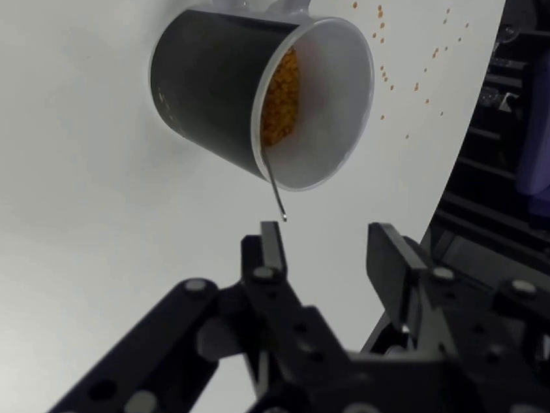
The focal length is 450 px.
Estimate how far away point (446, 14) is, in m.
0.452
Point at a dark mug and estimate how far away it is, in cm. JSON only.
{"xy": [222, 46], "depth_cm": 22.3}
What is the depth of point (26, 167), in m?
0.243
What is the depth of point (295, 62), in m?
0.275
